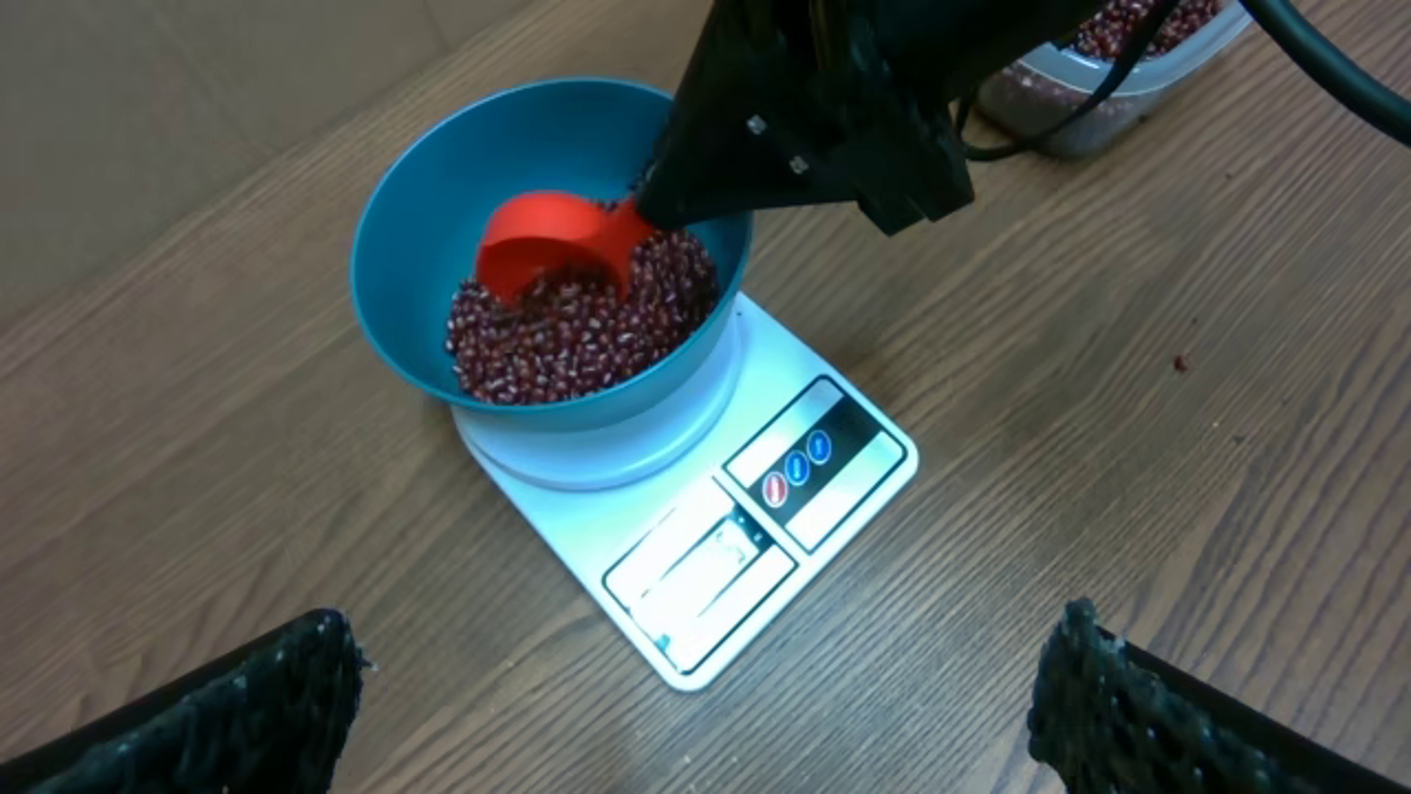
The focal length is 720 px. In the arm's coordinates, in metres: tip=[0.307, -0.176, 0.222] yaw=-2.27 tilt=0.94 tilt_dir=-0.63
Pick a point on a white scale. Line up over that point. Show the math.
White scale: at (697, 506)
Where the gripper would land: (756, 735)
Gap right in the image ≈ -0.023 m
Gap up in the image ≈ 0.092 m
Image right, in the arm's axes = (cos(yaw), sin(yaw)) = (cos(-2.27), sin(-2.27)) = (-0.644, -0.765)
Image up, in the arm's axes = (-sin(yaw), cos(yaw)) = (0.765, -0.644)
Move = gap right × image right + gap up × image up = -0.023 × (-0.644, -0.765) + 0.092 × (0.765, -0.644) = (0.085, -0.042) m
New position = tip + move = (0.307, -0.176) + (0.085, -0.042) = (0.392, -0.218) m
Length of the move = √(0.085² + (-0.042)²) = 0.095 m
Lined up before moving (within 0.02 m)? 0.095 ≥ 0.02, so no
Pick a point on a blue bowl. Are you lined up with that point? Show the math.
Blue bowl: at (561, 133)
Where the gripper would land: (756, 735)
Gap right in the image ≈ -0.084 m
Gap up in the image ≈ 0.259 m
Image right, in the arm's axes = (cos(yaw), sin(yaw)) = (cos(-2.27), sin(-2.27)) = (-0.644, -0.765)
Image up, in the arm's axes = (-sin(yaw), cos(yaw)) = (0.765, -0.644)
Move = gap right × image right + gap up × image up = -0.084 × (-0.644, -0.765) + 0.259 × (0.765, -0.644) = (0.252, -0.103) m
New position = tip + move = (0.307, -0.176) + (0.252, -0.103) = (0.559, -0.279) m
Length of the move = √(0.252² + (-0.103)²) = 0.272 m
Lined up (within 0.02 m)? 0.272 ≥ 0.02, so no
